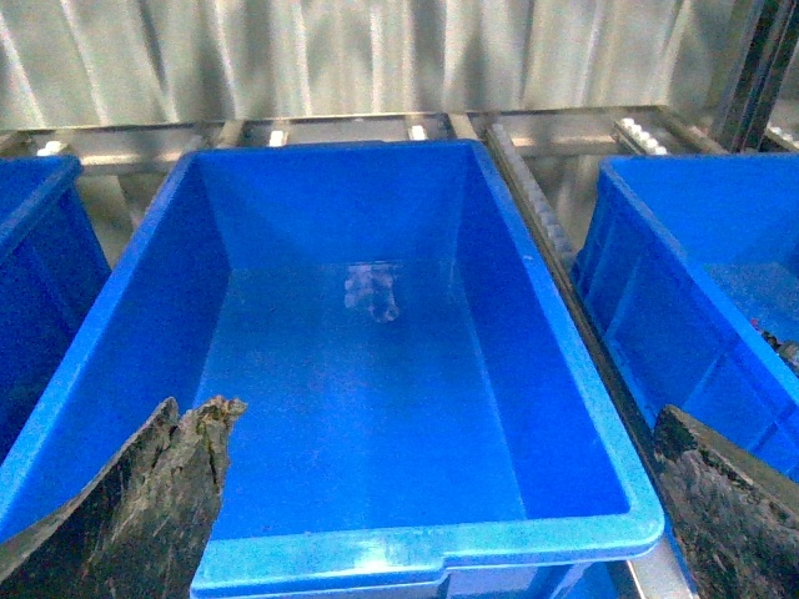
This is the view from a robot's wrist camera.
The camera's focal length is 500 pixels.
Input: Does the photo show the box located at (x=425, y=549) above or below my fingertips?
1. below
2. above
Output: 1. below
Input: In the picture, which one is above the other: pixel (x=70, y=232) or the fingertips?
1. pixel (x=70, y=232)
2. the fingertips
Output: 1. pixel (x=70, y=232)
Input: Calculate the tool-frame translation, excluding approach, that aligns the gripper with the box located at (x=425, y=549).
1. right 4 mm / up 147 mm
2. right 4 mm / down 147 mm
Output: 2. right 4 mm / down 147 mm
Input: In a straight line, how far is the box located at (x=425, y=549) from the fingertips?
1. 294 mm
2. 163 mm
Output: 2. 163 mm
